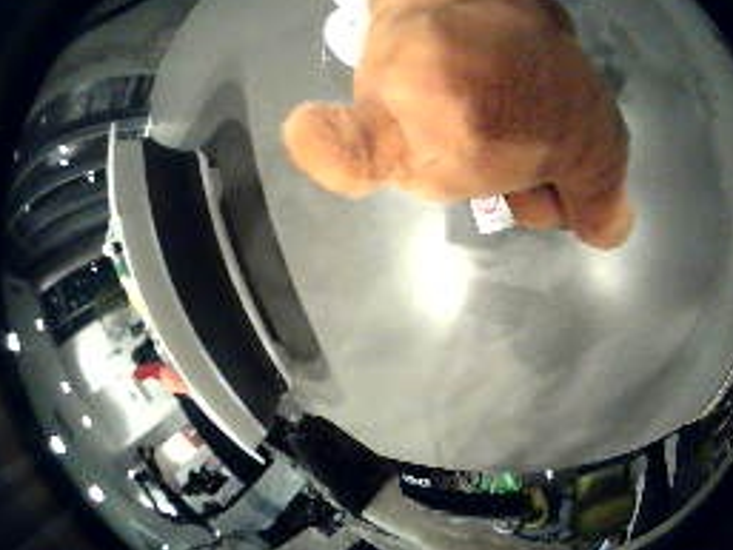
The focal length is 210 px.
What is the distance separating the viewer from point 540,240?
0.097 m

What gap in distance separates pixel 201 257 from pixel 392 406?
249 mm

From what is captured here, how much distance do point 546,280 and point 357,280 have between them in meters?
0.134

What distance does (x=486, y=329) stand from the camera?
0.134 meters

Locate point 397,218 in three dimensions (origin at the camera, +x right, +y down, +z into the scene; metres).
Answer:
(0.020, -0.037, 0.135)

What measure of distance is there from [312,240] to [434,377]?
0.160 m

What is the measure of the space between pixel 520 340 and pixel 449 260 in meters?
0.079

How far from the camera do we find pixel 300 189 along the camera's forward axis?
16.4cm

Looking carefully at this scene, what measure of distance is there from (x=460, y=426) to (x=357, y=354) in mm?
136

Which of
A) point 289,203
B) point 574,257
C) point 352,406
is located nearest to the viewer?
point 574,257

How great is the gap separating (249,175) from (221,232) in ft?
0.216

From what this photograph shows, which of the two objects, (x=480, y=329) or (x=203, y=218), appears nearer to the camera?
(x=480, y=329)

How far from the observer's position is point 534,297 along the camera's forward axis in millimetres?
110

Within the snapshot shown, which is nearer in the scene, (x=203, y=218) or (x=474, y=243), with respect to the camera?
(x=474, y=243)

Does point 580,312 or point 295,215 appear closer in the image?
point 580,312

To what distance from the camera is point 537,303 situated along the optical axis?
0.362 feet

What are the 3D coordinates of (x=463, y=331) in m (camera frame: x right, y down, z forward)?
(0.069, 0.043, 0.144)

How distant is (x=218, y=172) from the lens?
209 millimetres

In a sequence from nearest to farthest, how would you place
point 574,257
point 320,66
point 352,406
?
1. point 574,257
2. point 320,66
3. point 352,406

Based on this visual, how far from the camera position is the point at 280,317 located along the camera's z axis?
250mm

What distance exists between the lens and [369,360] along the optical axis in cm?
20.5

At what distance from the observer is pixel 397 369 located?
0.191 m

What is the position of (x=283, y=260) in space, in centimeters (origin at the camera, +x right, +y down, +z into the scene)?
(-8.2, -1.3, 20.7)
